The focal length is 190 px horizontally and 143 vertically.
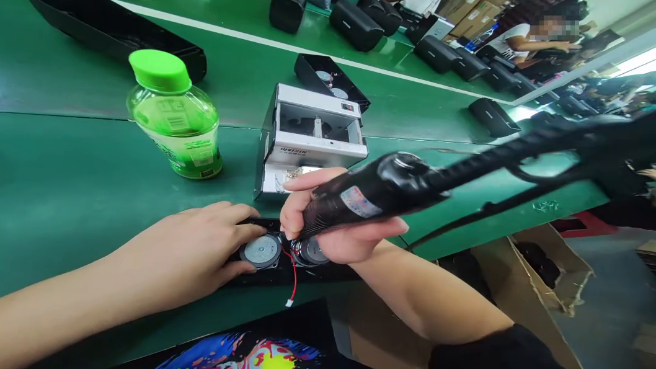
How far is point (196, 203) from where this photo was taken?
10.62 inches

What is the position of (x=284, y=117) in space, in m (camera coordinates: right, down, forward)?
(-0.062, -0.127, 0.264)

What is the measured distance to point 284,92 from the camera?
234mm

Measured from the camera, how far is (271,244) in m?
0.248

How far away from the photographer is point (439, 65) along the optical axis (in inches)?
49.76

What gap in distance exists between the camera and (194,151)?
196 millimetres

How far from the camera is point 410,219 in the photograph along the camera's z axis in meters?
0.483

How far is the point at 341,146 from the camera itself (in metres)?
0.240

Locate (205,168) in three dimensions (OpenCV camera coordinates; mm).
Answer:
(-171, -28, 254)

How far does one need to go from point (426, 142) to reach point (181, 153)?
0.988 meters

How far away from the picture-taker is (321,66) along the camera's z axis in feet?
1.540

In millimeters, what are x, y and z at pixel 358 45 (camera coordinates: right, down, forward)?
(112, -674, 680)

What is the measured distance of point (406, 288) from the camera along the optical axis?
0.219 m
